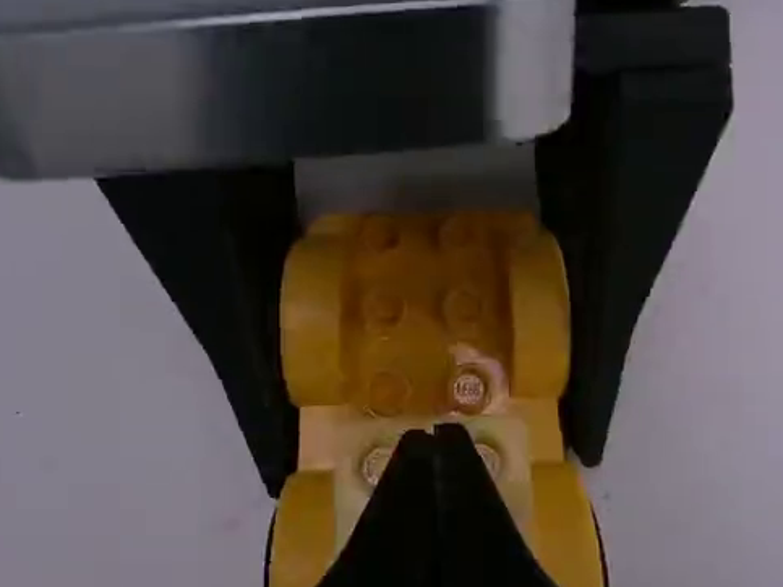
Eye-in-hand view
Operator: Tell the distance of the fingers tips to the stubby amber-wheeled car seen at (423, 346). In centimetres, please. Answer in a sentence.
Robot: Measured at the fingertips, my distance to the stubby amber-wheeled car seen at (423, 346) is 2.4 centimetres.
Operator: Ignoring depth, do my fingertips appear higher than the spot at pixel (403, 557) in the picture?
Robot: Yes.
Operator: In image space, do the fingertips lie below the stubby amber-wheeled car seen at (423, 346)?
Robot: Yes.
